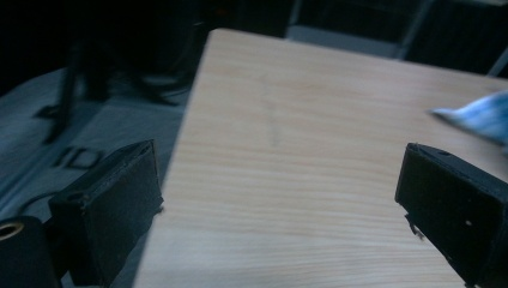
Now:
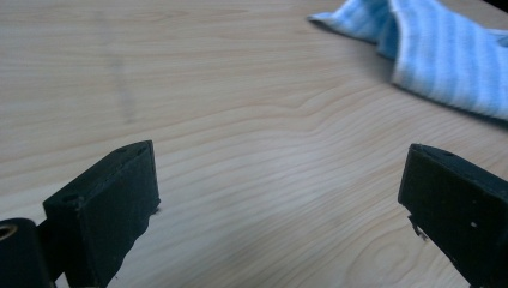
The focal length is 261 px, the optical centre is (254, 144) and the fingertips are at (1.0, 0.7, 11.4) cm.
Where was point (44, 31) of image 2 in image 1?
[229, 80]
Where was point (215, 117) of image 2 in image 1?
[338, 160]
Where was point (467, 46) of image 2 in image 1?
out of view
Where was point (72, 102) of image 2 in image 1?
[239, 123]
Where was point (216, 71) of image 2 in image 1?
[342, 130]
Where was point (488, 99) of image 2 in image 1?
out of view
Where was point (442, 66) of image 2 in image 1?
out of view
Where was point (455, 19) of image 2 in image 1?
out of view
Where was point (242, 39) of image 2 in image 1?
[366, 113]
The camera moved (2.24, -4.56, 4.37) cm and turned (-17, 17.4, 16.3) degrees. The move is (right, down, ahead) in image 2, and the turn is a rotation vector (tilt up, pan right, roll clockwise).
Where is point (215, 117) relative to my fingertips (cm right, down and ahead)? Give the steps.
Same point in image 1: (338, 160)
Lens distortion: small
With the camera's turn undone = (338, 160) rotated by (17, -17.4, -16.3) degrees = (248, 70)
Parallax in y = 70 - 117 = -47 px
Pixels from centre = 70 - 144 = -74 px
Depth = (focal length * move down - pixels from centre * move ahead) / parallax = (261 * (-4.56) - (-74) * 4.37) / (-47) = (-1190.16 - (-323.38)) / (-47) = -866.78 / (-47) = 18.4 cm
Right of the camera = (x - centre x) * depth / focal length = (215 - 254) * 18.4 / 261 = -2.7 cm
Down from the camera = (y - centre y) * depth / focal length = (117 - 144) * 18.4 / 261 = -1.9 cm
Offset = (right, down, depth) - fingertips = (-2.7, -1.9, 18.4) - (1.0, 0.7, 11.4) = (-3.7, -2.6, 7.0) cm
If I closed now, would that point be between the fingertips? no
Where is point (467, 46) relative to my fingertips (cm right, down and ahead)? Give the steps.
Same point in image 1: out of view, so can't triangulate
Estimated depth: about 24.7 cm
Right of the camera: about 20.5 cm
Down from the camera: about -9.4 cm
Offset = (right, down, depth) - fingertips = (20.5, -9.4, 24.7) - (1.0, 0.7, 11.4) = (19.5, -10.1, 13.3) cm
If I closed now, would that point be between the fingertips? no
